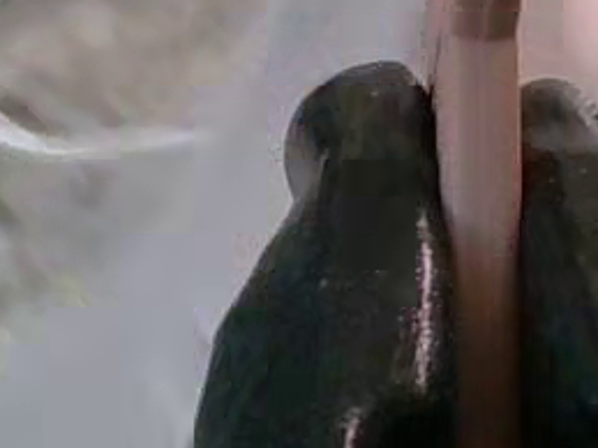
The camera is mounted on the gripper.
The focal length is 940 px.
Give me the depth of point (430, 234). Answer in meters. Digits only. 0.065
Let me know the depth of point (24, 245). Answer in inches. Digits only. 45.6
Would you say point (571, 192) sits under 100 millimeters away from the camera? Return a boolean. True
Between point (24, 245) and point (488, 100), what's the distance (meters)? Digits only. 1.137
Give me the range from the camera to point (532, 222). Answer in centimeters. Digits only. 6.9
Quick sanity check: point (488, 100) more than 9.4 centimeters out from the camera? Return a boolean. False
